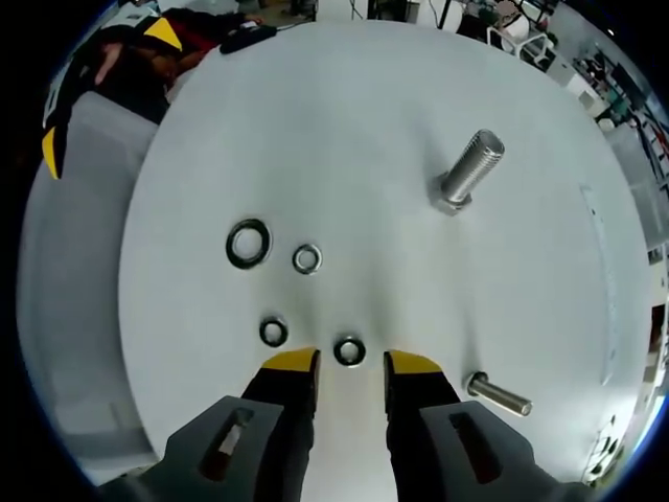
Q: Before I do anything, I need to know how wide the small washer is. (Unit: meters)
A: approximately 0.019 m
Q: Can you estimate how far the thin small bolt at (500, 394) is from the small washer at (350, 350), in meters?
A: approximately 0.095 m
